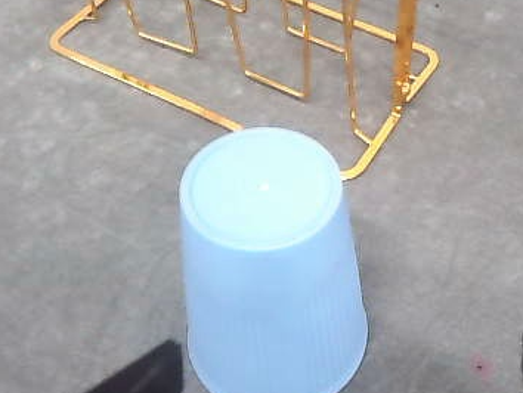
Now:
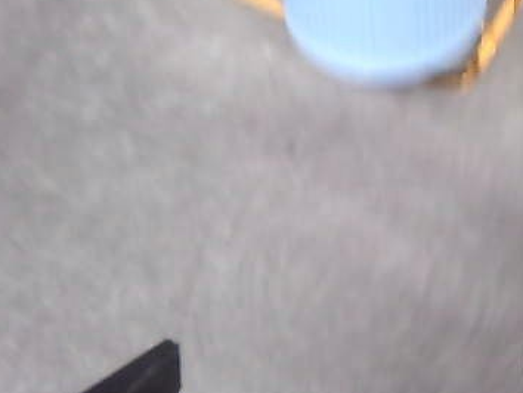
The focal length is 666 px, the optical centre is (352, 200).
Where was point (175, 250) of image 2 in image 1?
[93, 298]
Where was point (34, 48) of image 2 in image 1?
out of view
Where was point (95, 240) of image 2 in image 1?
[20, 288]
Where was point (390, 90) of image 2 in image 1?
hidden
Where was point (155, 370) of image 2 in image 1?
on the gripper
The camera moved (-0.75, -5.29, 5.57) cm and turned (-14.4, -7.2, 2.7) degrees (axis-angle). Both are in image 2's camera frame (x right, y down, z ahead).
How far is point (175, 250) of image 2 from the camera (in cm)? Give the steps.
In image 1: (93, 298)
Lens distortion: small
Corrected for the turn = (93, 298) rotated by (14.4, 7.2, -2.7) degrees = (188, 139)
Disparity in y = 139 - 250 = -111 px
Pixels from centre = 139 - 200 = -61 px
Depth = (focal length · move down - pixels from centre · move ahead) / disparity = (666 · (-5.29) - (-61) · 5.57) / (-111) = (-3523.14 - (-339.77)) / (-111) = -3183.37 / (-111) = 28.7 cm
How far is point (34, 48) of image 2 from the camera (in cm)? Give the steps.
In image 1: out of view, so can't triangulate
Depth by eye ≈ 33.3 cm
